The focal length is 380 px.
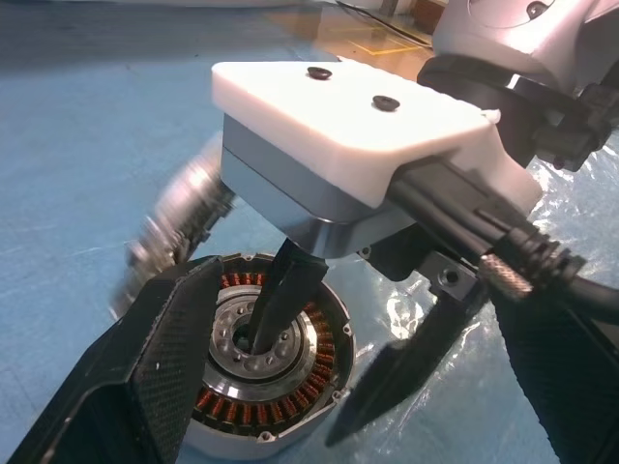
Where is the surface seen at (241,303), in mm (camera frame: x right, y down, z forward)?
(-33, 31, 178)

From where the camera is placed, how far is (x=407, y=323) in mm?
236

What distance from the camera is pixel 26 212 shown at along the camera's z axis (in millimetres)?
233

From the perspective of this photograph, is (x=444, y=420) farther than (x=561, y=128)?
Yes

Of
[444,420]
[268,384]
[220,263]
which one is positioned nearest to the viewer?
[220,263]

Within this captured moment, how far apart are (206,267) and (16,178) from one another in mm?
242

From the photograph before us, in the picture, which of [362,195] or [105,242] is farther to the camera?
[105,242]

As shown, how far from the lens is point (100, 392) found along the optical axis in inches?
2.19

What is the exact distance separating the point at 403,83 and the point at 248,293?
0.387 ft

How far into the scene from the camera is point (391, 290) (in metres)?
0.255

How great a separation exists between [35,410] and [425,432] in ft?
0.577

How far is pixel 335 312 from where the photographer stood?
0.604ft

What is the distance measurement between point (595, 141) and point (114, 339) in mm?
136

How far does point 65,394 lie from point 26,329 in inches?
6.29

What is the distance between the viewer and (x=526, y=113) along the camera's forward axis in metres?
0.115

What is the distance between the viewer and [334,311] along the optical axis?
0.184 m

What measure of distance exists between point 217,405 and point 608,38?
17.8cm

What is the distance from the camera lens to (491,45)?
4.51 inches

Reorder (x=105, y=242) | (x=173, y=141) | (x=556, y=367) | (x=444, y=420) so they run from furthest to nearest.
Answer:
1. (x=173, y=141)
2. (x=105, y=242)
3. (x=444, y=420)
4. (x=556, y=367)

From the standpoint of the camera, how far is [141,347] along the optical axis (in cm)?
6.1

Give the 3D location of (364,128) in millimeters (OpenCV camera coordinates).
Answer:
(10, -20, 71)

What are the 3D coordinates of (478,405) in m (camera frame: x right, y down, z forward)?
(0.091, 0.093, 0.205)

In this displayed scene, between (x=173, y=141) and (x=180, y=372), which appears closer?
(x=180, y=372)
